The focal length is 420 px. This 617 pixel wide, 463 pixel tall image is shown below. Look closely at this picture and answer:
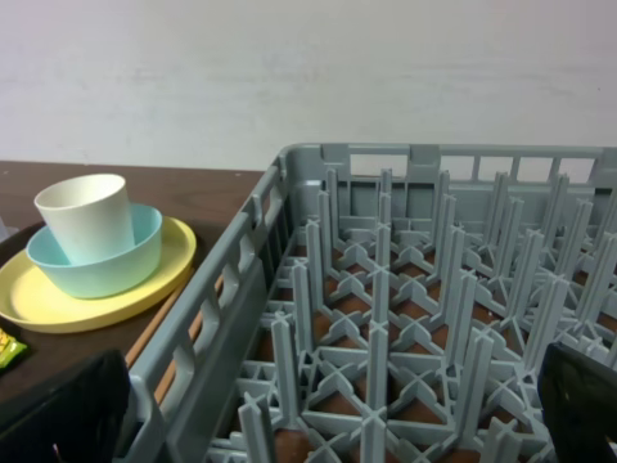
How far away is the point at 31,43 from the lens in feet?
2.092

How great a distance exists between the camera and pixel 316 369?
0.962 ft

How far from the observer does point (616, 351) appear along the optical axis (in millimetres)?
262

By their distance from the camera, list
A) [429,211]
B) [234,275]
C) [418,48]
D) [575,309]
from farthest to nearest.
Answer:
[418,48] → [429,211] → [575,309] → [234,275]

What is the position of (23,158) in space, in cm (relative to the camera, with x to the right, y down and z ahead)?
(-50.1, -12.8, 75.0)

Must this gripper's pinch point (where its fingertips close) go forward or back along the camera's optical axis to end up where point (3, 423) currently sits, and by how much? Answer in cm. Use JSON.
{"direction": "back", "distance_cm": 3.2}

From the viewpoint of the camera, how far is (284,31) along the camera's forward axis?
1.795 ft

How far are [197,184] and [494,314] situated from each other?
451 mm

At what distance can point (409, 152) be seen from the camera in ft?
1.428

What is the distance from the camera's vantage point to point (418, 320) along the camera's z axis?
0.319 meters

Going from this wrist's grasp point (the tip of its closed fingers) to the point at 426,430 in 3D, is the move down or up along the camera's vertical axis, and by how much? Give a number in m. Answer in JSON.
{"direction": "down", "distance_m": 0.085}

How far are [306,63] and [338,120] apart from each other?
0.087 meters

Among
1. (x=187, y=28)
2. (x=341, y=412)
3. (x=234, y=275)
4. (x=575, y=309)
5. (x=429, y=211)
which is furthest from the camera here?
(x=187, y=28)

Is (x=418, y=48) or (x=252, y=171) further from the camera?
(x=252, y=171)

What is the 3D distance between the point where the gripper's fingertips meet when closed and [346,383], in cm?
19.2

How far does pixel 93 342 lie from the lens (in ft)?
1.140

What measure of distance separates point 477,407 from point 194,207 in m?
0.428

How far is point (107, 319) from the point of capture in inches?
14.13

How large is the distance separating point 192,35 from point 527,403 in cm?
57.9

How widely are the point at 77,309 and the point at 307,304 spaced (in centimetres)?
21.8

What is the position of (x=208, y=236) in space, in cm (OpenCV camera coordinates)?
(-11.3, 0.5, 48.5)

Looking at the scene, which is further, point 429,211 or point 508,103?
point 508,103

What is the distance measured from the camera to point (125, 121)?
26.28 inches

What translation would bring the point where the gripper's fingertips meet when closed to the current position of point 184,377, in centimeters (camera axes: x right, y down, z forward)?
(-7.2, 4.6, 13.8)

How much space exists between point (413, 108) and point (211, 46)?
29.0 cm

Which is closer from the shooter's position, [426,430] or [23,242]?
[426,430]

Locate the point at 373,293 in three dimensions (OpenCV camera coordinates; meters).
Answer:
(0.054, 0.052, 0.345)
